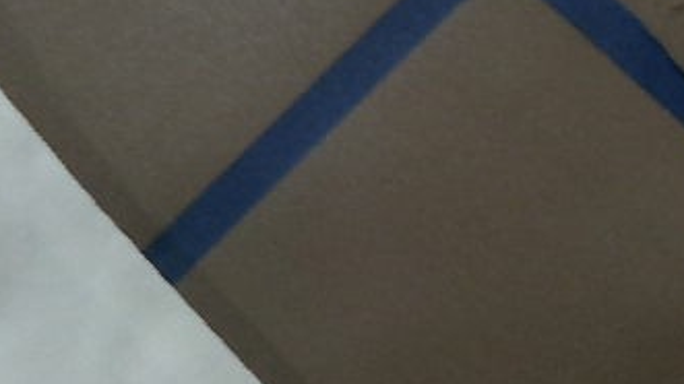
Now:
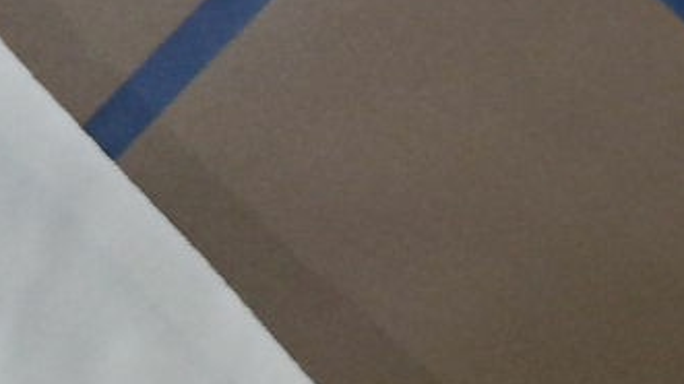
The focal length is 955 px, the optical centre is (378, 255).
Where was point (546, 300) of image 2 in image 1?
out of view
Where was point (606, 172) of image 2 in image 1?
[653, 313]
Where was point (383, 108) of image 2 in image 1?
[435, 243]
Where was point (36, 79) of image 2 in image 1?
[96, 203]
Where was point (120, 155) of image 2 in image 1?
[177, 281]
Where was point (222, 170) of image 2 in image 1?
[276, 298]
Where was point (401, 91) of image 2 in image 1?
[453, 227]
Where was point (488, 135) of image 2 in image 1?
[538, 273]
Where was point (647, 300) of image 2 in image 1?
out of view
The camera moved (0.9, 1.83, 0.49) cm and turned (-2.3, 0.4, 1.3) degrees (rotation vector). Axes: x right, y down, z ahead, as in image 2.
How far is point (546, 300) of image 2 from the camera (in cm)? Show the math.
In image 1: out of view, so can't triangulate
Depth by eye ≈ 17.7 cm
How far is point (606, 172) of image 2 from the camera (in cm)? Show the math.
In image 1: (653, 313)
Lens distortion: small
With the camera's turn undone = (653, 313) rotated by (2.3, -0.4, -1.3) degrees = (646, 268)
Disparity in y = 268 - 172 = 96 px
Pixels from centre = 268 - 255 = 13 px
Depth = (focal length · move down - pixels from centre · move ahead) / disparity = (955 · 1.83 - 13 · 0.49) / 96 = (1747.65 - 6.37) / 96 = 1741.28 / 96 = 18.1 cm
